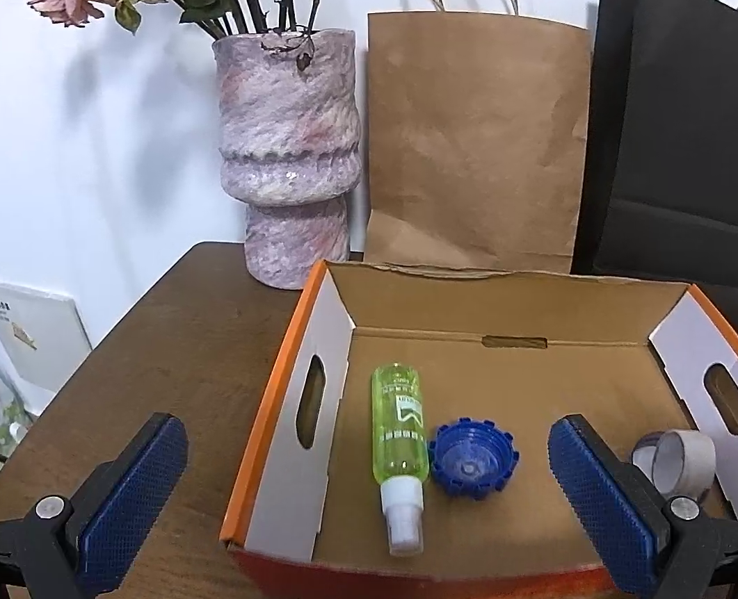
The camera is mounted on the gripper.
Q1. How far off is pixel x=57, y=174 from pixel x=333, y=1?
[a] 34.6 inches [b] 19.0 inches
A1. b

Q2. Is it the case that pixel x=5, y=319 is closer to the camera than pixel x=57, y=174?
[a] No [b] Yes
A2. a

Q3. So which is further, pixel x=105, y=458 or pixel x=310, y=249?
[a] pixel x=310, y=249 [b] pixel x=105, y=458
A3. a

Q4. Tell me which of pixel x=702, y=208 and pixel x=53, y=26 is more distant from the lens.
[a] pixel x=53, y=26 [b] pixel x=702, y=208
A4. a

